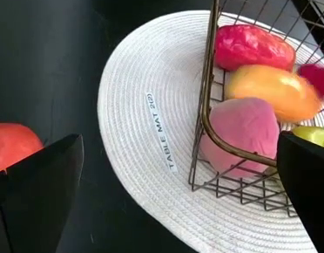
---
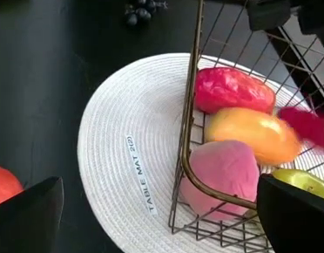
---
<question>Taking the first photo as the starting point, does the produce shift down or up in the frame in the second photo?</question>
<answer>Down.</answer>
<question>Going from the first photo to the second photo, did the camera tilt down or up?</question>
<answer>Up.</answer>
